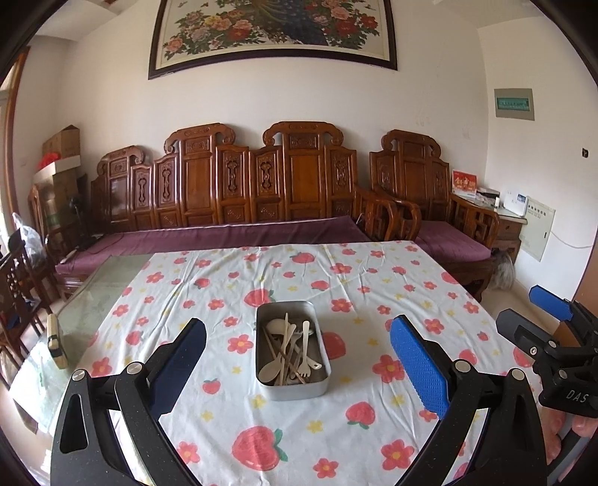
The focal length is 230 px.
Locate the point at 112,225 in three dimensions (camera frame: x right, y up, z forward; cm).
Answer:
(-146.0, 22.9, 135.3)

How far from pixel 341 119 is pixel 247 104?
630 mm

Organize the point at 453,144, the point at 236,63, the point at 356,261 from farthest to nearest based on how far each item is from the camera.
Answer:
the point at 453,144, the point at 236,63, the point at 356,261

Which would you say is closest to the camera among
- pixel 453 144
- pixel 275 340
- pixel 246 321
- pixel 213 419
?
pixel 213 419

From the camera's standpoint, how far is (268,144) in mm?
1341

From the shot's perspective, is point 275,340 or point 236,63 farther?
point 236,63

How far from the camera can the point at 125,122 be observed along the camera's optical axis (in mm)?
1150

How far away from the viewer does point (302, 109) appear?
4.241 feet

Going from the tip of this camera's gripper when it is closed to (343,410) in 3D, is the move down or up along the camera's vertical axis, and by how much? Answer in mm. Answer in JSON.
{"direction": "down", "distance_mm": 222}

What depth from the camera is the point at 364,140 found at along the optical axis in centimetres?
140.0

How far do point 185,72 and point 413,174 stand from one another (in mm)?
1791

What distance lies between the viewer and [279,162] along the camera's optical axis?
1.38 metres

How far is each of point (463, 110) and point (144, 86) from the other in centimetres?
253.4

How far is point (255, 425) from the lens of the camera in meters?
0.28

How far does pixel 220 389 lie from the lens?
34.2 cm

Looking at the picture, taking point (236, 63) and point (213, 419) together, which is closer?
point (213, 419)

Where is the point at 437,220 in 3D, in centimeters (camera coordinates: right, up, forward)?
(106.4, 26.4, 152.1)

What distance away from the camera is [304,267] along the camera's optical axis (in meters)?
0.72

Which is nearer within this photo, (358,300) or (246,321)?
(246,321)

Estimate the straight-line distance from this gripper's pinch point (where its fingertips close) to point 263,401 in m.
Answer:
0.30

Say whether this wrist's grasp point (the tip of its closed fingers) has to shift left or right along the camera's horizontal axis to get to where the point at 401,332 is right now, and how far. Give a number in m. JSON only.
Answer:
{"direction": "right", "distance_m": 0.050}

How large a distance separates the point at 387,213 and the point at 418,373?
1.11m

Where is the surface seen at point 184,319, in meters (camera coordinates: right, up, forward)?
(-0.280, -0.160, 0.498)

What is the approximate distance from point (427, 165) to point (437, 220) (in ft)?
1.39

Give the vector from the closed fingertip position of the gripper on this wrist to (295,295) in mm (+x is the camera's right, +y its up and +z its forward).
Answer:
(-8, -73, 466)

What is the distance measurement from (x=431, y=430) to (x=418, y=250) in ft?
2.32

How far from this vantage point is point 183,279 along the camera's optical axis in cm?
65.2
